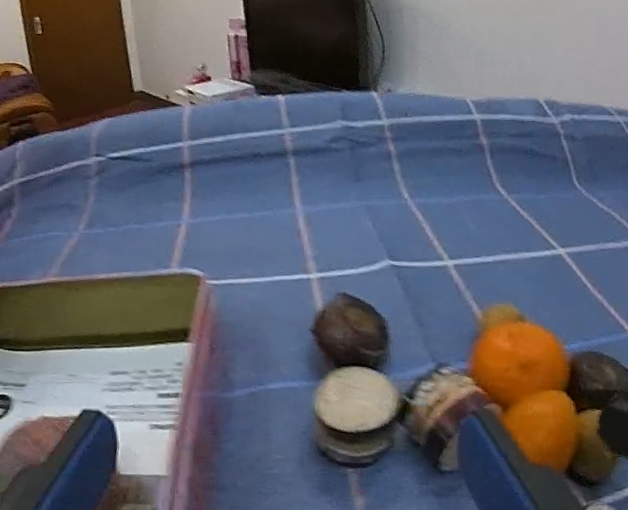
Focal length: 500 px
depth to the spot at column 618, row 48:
38.1 in
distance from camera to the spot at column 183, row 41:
121.2 in
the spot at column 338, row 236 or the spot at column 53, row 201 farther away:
the spot at column 53, row 201
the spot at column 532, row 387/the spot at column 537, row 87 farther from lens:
the spot at column 537, row 87
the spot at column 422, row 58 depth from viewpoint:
60.6 in
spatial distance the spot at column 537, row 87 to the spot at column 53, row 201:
49.4 in
